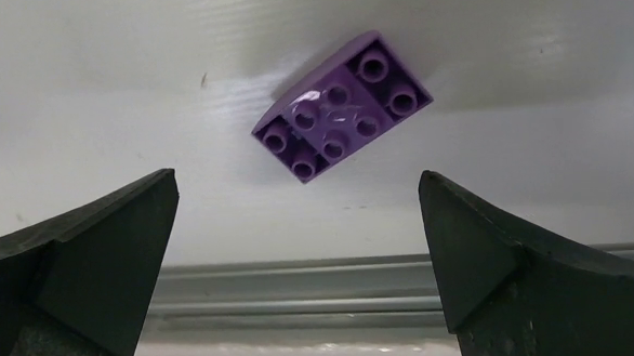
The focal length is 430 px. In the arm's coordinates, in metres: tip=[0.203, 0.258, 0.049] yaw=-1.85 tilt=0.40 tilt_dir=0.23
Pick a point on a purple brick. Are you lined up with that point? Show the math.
Purple brick: at (360, 93)
Where the gripper would land: (307, 155)
Error right in the picture ≈ 0.018 m
Error up in the picture ≈ 0.027 m
Picture right, in the arm's axes = (cos(yaw), sin(yaw)) = (cos(-1.85), sin(-1.85)) = (-0.276, -0.961)
Picture up, in the arm's axes = (-sin(yaw), cos(yaw)) = (0.961, -0.276)
Move = error right × picture right + error up × picture up = 0.018 × (-0.276, -0.961) + 0.027 × (0.961, -0.276) = (0.021, -0.025) m
New position = tip + move = (0.203, 0.258) + (0.021, -0.025) = (0.224, 0.233) m
Distance to move = √(0.021² + (-0.025)²) = 0.033 m
Lined up (within 0.02 m)? 0.033 ≥ 0.02, so no
